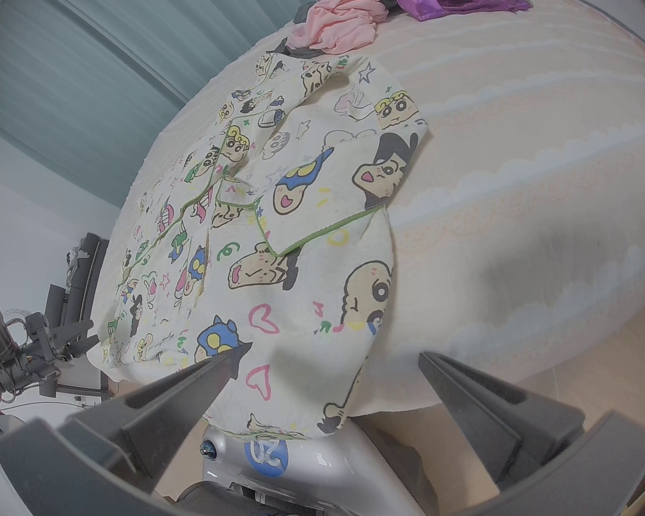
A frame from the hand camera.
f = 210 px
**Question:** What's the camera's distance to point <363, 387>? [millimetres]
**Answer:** About 99 millimetres.

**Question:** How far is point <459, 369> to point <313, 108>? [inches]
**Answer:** Around 9.7 inches, point to point.

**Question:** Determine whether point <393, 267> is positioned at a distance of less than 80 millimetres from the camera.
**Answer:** no

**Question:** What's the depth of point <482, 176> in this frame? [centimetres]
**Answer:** 9.7 centimetres from the camera.

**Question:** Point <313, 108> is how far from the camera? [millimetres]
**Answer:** The camera is 191 millimetres from point <313, 108>.

